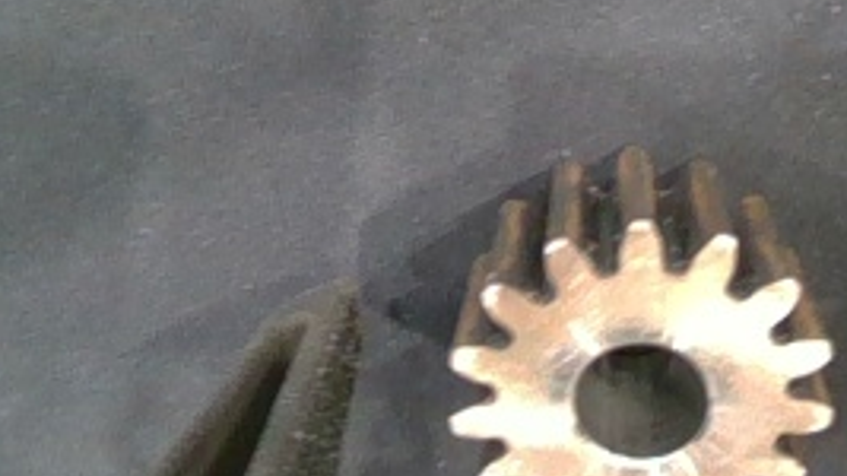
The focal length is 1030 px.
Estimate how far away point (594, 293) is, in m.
0.105
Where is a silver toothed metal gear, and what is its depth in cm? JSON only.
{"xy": [607, 274], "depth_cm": 10.5}
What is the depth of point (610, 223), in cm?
11.5
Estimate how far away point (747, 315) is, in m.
0.106
